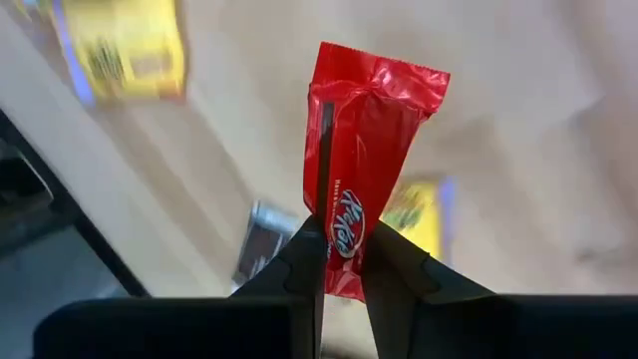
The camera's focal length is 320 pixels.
**Question:** How much more depth does the spot at pixel (145, 143) have than the spot at pixel (456, 108)? Use centimetres.
**Answer:** Approximately 5.5cm.

**Question:** How much more depth does the spot at pixel (560, 192) have than the spot at pixel (423, 262)? Use centimetres.
**Answer:** Approximately 9.0cm.

**Question:** How much more depth does the spot at pixel (26, 101) have than the spot at pixel (194, 46)? Use centimetres.
**Answer:** Approximately 4.6cm.

**Question:** At what distance from the camera does the spot at pixel (229, 202) appear? Use centimetres.
**Answer:** Approximately 21.5cm.

